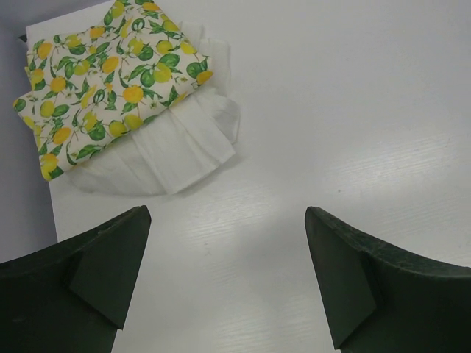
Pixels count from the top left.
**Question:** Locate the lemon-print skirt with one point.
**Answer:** column 104, row 81

